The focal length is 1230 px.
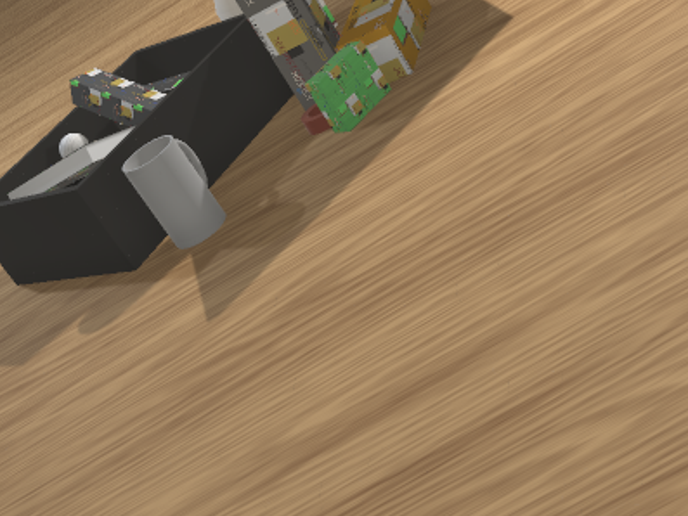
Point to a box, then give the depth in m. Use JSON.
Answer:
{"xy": [347, 87], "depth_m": 1.396}

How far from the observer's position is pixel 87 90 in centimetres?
158.9

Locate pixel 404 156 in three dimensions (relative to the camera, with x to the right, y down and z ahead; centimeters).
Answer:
(6.2, -10.4, 126.7)

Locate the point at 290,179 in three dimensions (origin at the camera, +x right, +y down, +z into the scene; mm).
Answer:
(-61, -89, 1381)

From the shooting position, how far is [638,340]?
833 mm

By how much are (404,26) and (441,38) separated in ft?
0.16

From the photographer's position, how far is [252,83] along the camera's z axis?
61.41 inches

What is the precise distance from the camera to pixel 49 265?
1.50 m

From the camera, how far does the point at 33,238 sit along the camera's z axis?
1.48 meters

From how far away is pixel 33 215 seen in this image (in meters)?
1.44

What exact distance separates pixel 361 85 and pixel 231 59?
0.699ft

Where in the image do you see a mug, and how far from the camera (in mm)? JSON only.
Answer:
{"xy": [175, 189], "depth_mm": 1340}

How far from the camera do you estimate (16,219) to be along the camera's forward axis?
1466mm

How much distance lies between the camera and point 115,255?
1404 mm

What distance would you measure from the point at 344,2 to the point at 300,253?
730mm

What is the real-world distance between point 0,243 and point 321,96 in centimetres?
46.2
